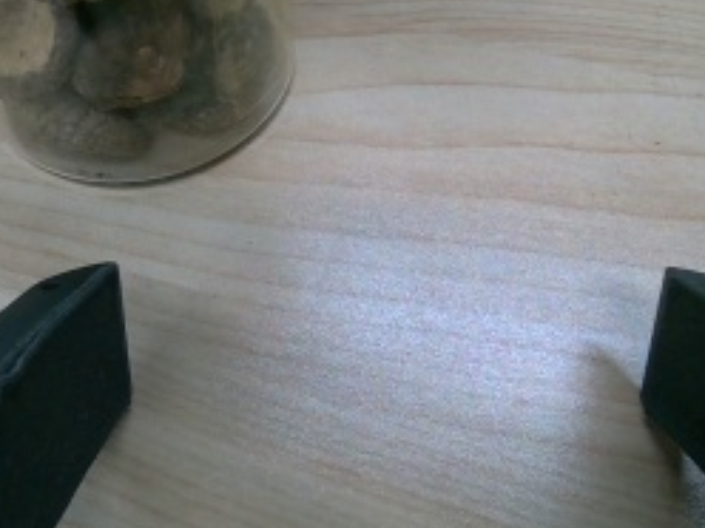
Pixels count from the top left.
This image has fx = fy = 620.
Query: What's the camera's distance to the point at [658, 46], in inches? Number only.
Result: 5.5
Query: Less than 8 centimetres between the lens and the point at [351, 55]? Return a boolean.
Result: False
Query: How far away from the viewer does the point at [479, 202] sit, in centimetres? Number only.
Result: 11.9
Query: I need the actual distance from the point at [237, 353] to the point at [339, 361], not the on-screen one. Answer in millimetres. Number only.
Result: 17
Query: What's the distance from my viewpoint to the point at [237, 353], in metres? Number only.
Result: 0.104
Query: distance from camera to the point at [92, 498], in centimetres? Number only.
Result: 9.2
